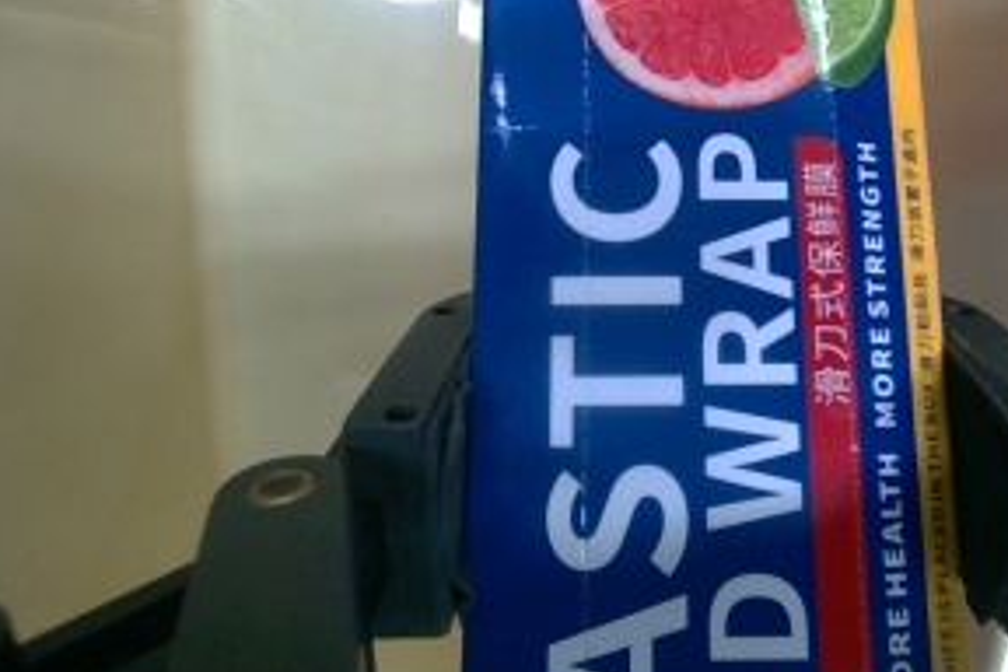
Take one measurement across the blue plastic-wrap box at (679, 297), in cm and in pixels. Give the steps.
Actual size ≈ 5.1 cm
Opposite edges: (474, 297), (939, 297)
Apparent size = 939 − 474 = 465 px
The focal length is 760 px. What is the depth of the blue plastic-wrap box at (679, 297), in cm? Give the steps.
Depth = focal length × actual size / apparent size = 760 × 5.1 / 465 = 8.3 cm
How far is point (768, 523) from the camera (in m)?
0.080
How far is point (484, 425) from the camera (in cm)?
8.0
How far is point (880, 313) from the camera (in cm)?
8.3
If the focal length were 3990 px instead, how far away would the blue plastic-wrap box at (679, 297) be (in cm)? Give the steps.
Depth = focal length × actual size / apparent size = 3990 × 5.1 / 465 = 43.8 cm
